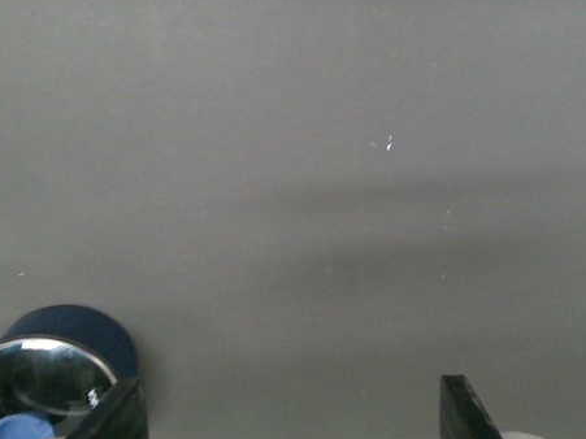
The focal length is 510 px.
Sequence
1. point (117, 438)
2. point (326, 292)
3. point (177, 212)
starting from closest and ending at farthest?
1. point (117, 438)
2. point (177, 212)
3. point (326, 292)

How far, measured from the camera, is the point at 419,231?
0.61 meters

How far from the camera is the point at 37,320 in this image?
1.944 ft

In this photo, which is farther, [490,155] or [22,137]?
[490,155]

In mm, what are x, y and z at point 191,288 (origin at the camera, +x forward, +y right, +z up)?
(616, -121, -84)

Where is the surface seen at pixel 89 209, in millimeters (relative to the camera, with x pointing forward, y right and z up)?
(580, -228, 11)

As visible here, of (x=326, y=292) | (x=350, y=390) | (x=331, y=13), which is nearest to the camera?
(x=331, y=13)

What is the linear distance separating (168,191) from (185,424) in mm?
314

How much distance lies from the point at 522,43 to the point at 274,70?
28.4 centimetres

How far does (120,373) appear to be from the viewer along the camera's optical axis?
0.58 meters

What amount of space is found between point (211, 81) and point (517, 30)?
0.35 metres

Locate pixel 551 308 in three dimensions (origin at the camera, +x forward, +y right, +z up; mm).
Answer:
(656, 350, -120)

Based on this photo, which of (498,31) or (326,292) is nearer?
(498,31)

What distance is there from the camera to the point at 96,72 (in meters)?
0.54

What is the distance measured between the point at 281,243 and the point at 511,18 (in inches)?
14.43

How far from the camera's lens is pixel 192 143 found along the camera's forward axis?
0.56 m

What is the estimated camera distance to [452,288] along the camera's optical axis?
638 millimetres

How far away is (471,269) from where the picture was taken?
2.072 feet

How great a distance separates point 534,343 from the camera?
671 millimetres

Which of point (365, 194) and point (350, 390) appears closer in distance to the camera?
point (365, 194)

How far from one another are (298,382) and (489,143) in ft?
1.27

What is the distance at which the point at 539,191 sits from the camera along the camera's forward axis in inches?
23.91

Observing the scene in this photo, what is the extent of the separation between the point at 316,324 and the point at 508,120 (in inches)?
13.48
